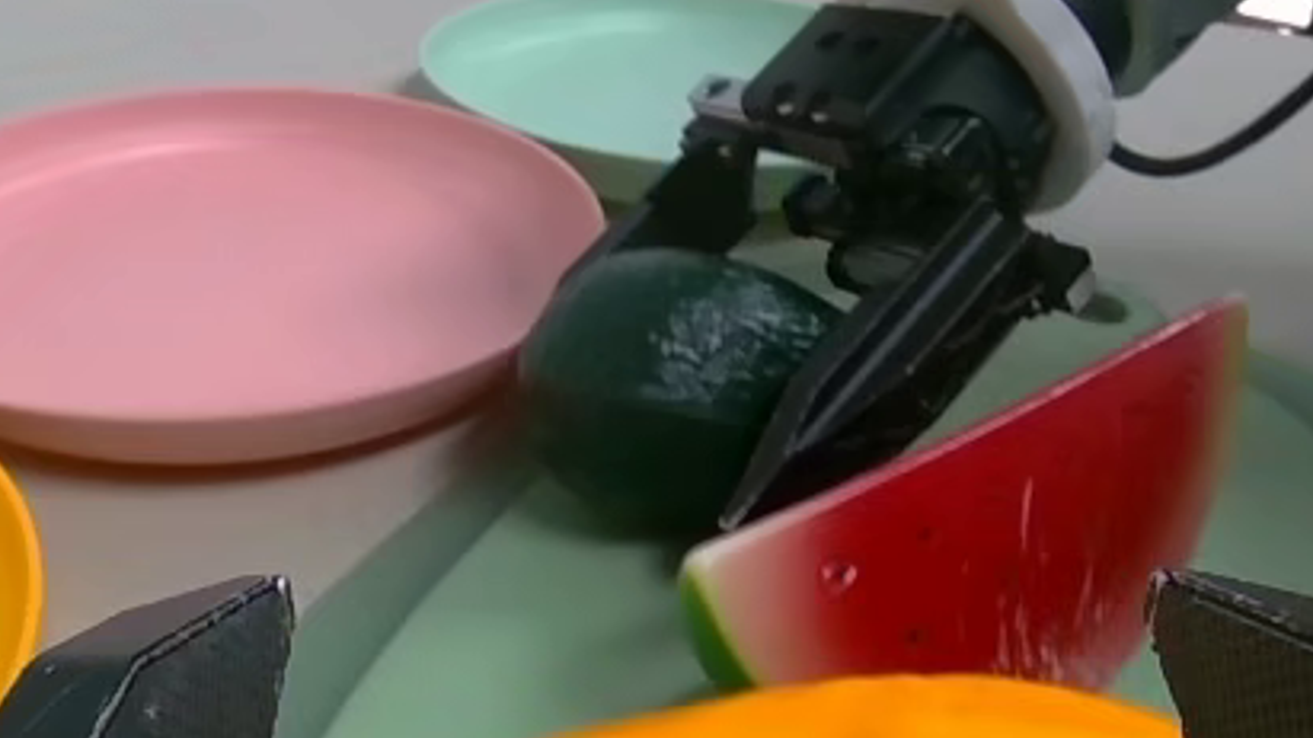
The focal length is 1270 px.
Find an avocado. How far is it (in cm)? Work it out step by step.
Position in the image: (662, 356)
Opposite edges: (583, 498), (726, 256)
Apparent size = sqrt((726 - 583)^2 + (498 - 256)^2) = 281 px
True size ≈ 5.3 cm
Depth = focal length * true size / apparent size = 1270 * 5.3 / 281 = 24.0 cm
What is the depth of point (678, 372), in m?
0.225
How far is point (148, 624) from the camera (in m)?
0.080
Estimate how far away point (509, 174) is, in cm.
35.8
